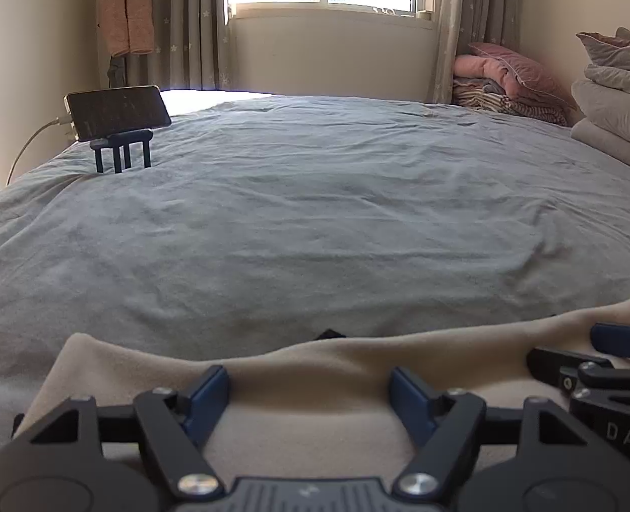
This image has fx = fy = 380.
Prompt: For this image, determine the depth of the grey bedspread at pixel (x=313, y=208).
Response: The depth is 325 millimeters.

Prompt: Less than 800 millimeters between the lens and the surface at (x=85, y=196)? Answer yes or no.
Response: yes

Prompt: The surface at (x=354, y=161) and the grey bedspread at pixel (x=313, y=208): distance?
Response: approx 181 millimeters

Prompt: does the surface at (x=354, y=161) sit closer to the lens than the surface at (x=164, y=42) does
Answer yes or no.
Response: yes

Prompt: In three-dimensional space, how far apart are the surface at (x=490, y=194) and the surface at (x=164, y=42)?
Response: About 2058 millimeters, straight-line.

